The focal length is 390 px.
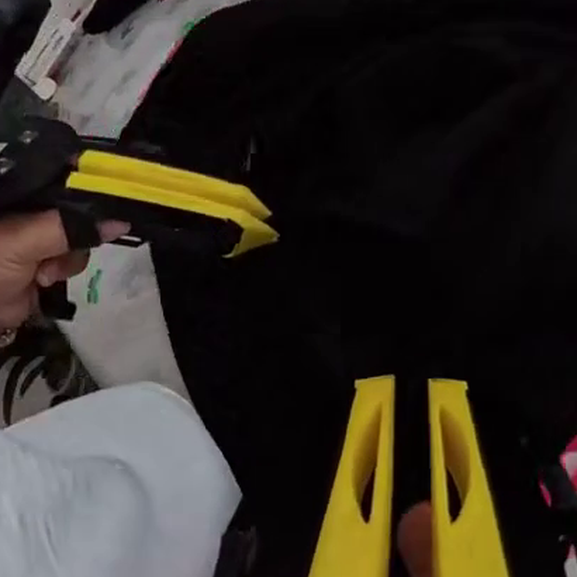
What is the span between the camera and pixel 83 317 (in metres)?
0.40

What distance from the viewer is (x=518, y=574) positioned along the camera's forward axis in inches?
1.84

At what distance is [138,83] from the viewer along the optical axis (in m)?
0.47

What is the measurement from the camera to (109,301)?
14.58 inches

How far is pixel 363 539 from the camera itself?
0.204 feet
